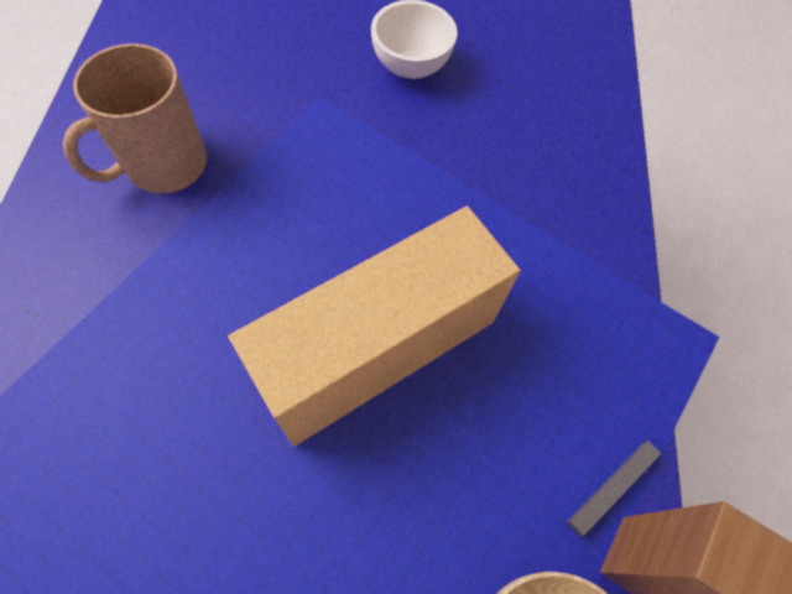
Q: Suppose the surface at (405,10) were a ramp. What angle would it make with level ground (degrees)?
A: 83
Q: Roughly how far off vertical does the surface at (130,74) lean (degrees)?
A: 0
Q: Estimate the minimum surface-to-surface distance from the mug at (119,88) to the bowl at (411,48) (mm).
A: 188
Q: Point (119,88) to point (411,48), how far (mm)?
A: 292
